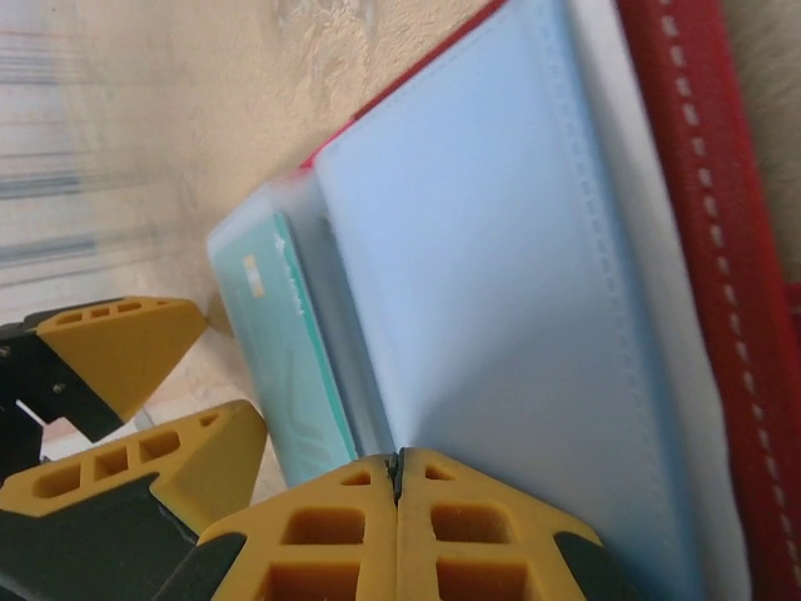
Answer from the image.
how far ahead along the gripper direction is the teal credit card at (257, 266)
1.7 inches.
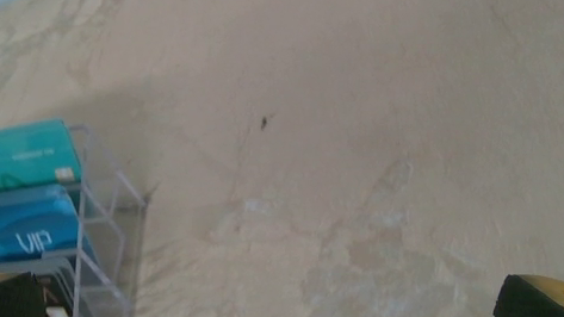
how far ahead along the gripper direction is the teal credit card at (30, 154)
6.1 inches.
